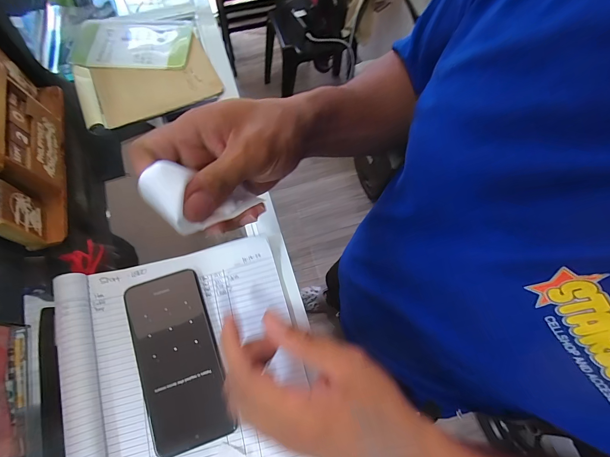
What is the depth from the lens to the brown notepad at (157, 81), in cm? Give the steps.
Opposite edges: (73, 77), (219, 77)
True span across the line of sight ≈ 19.5 cm
Span in pixels = 219 - 73 = 146 px
Focal length ≈ 300 px
Depth = focal length * true span / span in pixels = 300 * 19.5 / 146 = 40.1 cm
